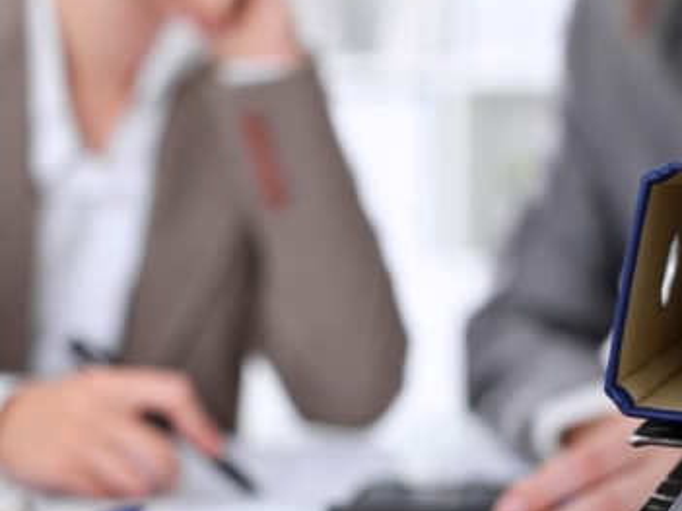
How long is the pen at pixel (160, 418) in reality? (Unit: metres)

0.16 m

In this picture, how far from the camera is the shirt cuff at pixel (255, 72)? (Unit: metres)

1.74 m

how far the pen at pixel (160, 418) from the shirt cuff at pixel (255, 72)
(Unit: metres)

0.44 m

